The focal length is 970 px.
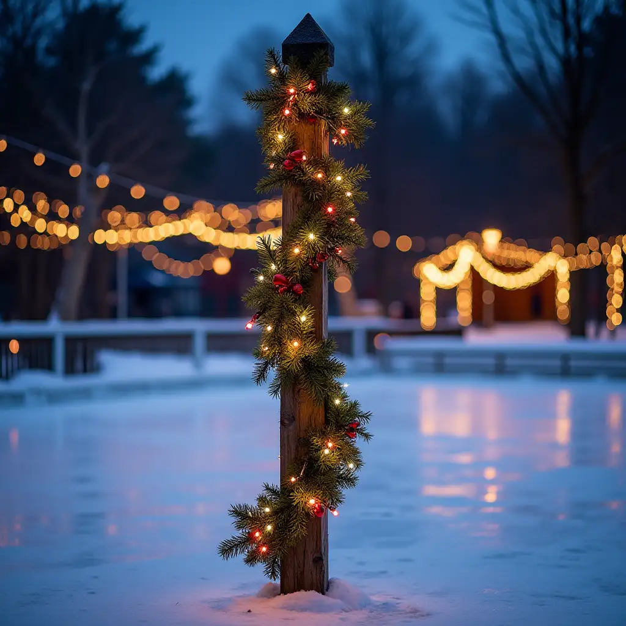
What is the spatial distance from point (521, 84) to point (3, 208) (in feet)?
51.7

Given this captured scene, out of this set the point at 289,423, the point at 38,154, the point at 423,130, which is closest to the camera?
the point at 289,423

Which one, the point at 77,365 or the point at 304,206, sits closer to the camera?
the point at 304,206

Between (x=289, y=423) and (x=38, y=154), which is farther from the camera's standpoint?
(x=38, y=154)

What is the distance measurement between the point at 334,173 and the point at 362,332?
68.6 ft

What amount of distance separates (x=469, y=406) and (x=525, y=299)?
90.2 ft

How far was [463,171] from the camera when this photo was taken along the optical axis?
65.4 m

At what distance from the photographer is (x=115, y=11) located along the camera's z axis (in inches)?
1213

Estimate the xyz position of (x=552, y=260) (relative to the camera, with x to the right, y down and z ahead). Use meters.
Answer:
(9.10, -1.99, 36.78)

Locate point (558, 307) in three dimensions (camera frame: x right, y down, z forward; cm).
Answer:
(1003, -24, 3950)

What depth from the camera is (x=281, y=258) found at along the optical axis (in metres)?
5.34

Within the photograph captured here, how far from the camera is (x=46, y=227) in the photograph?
27.1 meters

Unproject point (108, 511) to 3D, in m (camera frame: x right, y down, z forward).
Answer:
(-1.76, 1.71, 8.34)

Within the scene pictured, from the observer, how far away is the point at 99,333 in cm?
2086

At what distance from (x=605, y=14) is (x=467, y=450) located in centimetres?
2071

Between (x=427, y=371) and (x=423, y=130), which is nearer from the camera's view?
(x=427, y=371)

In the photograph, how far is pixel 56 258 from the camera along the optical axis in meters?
38.8

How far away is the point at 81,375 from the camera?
67.8 feet

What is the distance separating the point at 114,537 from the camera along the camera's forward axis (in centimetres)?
735

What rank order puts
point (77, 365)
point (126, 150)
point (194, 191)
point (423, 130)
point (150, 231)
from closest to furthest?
1. point (77, 365)
2. point (150, 231)
3. point (126, 150)
4. point (194, 191)
5. point (423, 130)

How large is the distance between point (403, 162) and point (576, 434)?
159 feet

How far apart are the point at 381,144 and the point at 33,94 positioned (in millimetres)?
18341

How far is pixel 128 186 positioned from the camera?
32094 mm
